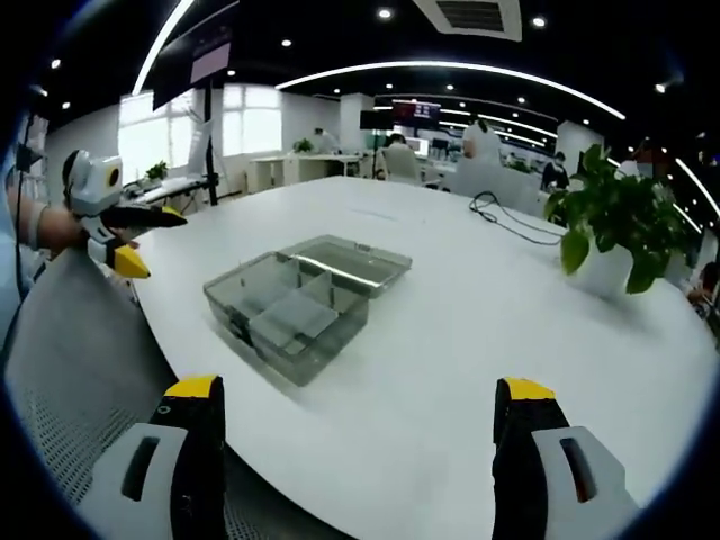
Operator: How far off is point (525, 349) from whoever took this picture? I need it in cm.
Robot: 22.1
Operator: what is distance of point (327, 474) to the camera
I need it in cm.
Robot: 12.2
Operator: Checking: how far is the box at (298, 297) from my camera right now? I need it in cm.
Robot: 22.8
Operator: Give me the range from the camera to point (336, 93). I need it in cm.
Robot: 467.3
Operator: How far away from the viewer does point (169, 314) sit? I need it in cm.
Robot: 24.7
